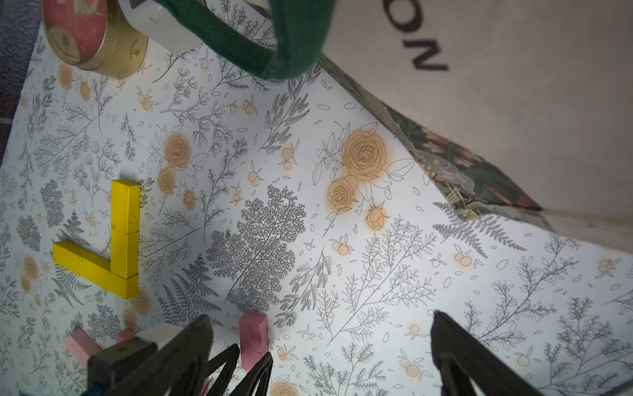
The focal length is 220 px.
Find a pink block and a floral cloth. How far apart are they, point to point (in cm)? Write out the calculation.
Pink block: pixel (254, 322), depth ≈ 25.5 cm
Floral cloth: pixel (300, 223), depth ≈ 23.7 cm
Difference in the image plane ≈ 12.1 cm
Depth difference = 25.5 - 23.7 = 1.8 cm
Total distance = sqrt(difference in the image plane^2 + depth difference^2) = sqrt(12.1^2 + 1.8^2) = 12.2 cm
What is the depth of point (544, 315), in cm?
18.6
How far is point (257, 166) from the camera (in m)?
0.242
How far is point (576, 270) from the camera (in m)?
0.176
